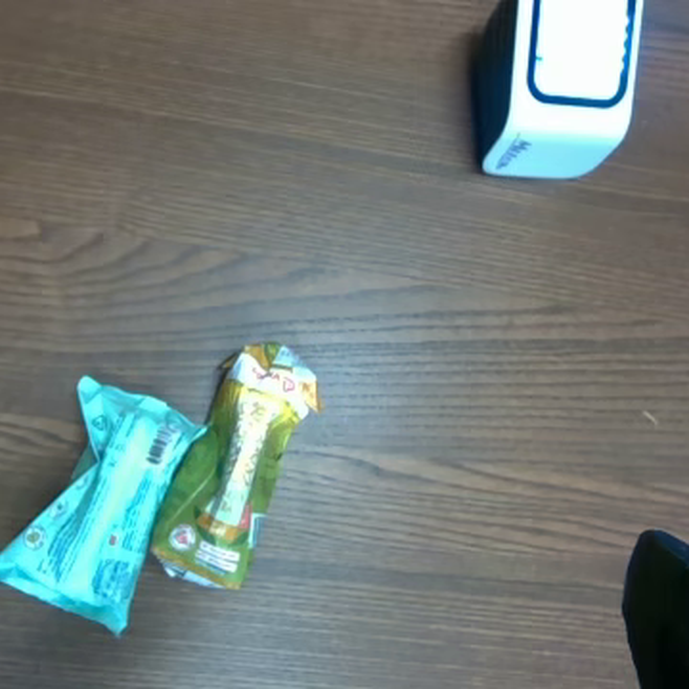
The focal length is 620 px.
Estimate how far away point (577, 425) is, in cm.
43.7
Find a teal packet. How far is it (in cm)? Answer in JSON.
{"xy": [71, 561], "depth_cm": 33.5}
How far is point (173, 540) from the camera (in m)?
0.347
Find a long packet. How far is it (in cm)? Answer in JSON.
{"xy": [217, 504], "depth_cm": 34.8}
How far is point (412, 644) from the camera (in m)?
0.391
